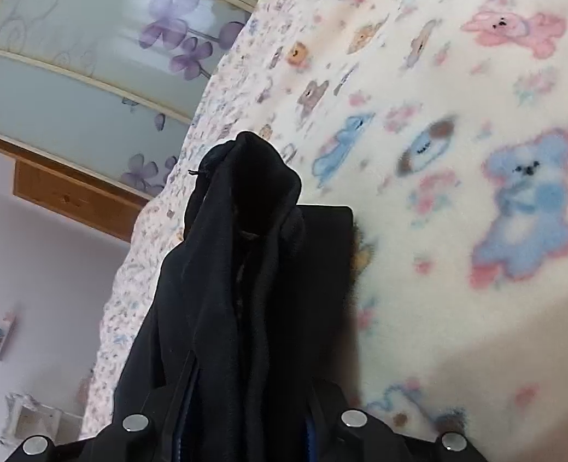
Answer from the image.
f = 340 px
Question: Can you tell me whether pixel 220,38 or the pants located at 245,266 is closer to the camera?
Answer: pants located at 245,266

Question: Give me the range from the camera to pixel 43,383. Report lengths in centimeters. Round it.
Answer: 190

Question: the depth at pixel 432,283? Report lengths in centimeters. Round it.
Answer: 9

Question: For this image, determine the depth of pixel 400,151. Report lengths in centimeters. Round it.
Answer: 13

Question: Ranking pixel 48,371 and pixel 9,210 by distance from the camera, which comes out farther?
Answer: pixel 9,210

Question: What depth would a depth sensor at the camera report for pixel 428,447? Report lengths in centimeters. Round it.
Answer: 6

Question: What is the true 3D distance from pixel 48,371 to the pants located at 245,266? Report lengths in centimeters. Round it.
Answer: 283

